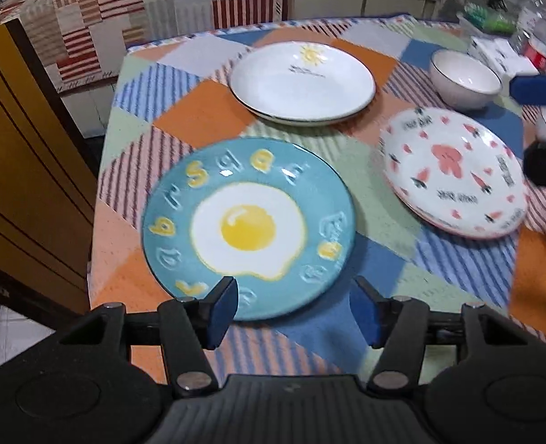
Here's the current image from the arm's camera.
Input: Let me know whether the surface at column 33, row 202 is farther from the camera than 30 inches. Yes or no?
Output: No
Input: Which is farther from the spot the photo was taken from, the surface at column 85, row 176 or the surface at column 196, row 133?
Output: The surface at column 85, row 176
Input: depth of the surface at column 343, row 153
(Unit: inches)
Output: 15.2 inches
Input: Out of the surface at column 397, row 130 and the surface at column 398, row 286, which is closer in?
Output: The surface at column 398, row 286
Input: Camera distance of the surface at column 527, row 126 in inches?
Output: 16.7 inches
